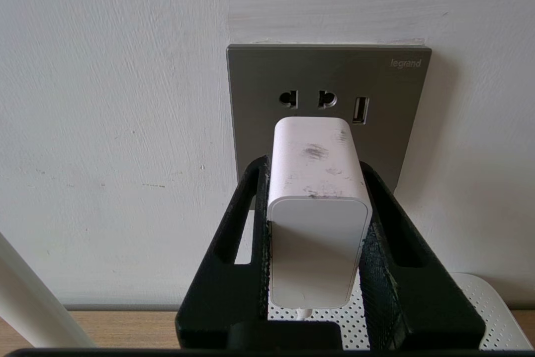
the white adapter how wide
Use mm. Digits only.
29
Check the length of the white adapter. Use mm. Digits only.
71
Distance from the dark grey wall socket to the white adapter? Use mm. Digits only.
80
closer to camera: the white adapter or the dark grey wall socket?
white adapter
